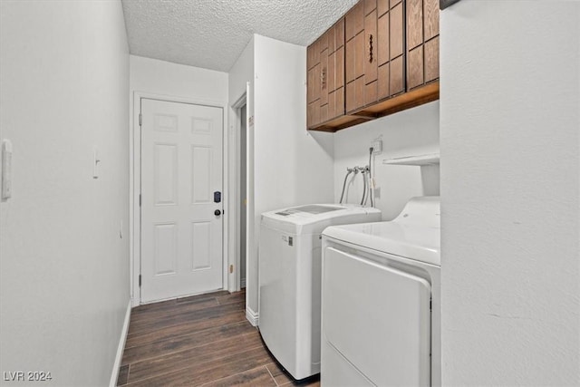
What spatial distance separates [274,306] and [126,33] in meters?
2.50

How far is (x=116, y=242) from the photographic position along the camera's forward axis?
1776 millimetres

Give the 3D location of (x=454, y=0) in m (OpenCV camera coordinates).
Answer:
(0.32, -0.38, 0.55)

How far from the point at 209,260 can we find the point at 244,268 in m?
0.43

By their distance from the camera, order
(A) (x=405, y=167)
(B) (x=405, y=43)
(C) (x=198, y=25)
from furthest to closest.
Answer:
(C) (x=198, y=25)
(A) (x=405, y=167)
(B) (x=405, y=43)

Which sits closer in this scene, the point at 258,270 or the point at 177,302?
the point at 258,270

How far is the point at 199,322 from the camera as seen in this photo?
2377mm

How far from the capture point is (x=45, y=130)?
65 centimetres

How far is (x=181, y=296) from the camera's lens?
294 cm

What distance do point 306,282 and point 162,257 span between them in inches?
74.6

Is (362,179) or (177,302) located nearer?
(362,179)

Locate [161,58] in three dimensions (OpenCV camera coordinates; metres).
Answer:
(-1.29, -1.36, 2.83)

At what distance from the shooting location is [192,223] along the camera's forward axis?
300cm

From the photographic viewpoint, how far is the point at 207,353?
1927 millimetres

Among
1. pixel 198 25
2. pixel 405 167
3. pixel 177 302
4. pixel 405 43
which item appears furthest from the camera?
pixel 177 302

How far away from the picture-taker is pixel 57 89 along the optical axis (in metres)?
0.73

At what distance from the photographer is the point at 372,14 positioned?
1.77 metres

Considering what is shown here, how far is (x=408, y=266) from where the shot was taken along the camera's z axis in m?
0.97

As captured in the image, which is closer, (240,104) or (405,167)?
(405,167)

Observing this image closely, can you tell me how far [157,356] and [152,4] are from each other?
2.47 m

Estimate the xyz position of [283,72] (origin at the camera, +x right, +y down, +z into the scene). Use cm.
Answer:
(-6, -106, 249)

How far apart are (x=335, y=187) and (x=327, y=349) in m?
1.54

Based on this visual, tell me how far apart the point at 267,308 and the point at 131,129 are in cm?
215
